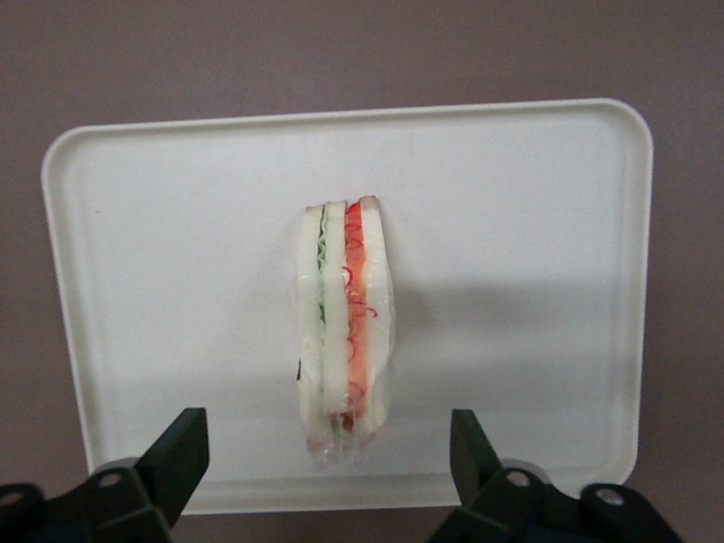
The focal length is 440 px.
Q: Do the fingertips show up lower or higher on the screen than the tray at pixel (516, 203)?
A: Lower.
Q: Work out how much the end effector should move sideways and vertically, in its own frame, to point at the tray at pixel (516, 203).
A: 4.3 inches to the right, 3.1 inches up.
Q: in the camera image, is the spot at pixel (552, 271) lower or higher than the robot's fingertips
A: Higher.
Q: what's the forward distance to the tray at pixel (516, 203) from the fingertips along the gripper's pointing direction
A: 5.0 inches.
